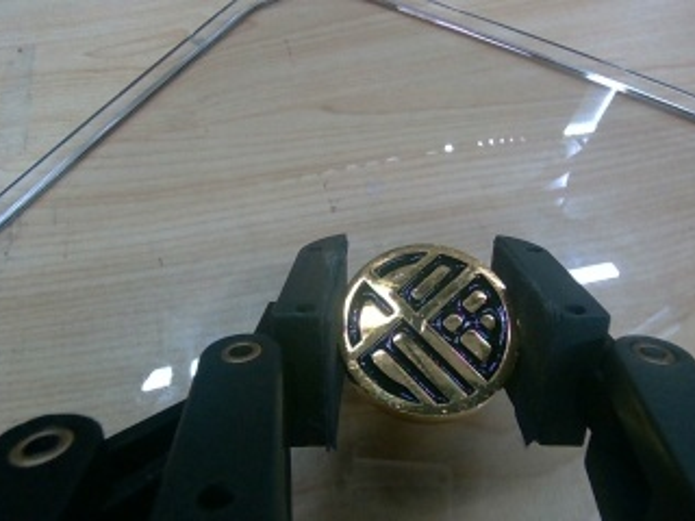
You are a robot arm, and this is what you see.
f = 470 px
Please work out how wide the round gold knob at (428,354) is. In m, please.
Something like 0.03 metres.
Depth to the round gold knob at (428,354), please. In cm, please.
Roughly 7 centimetres.
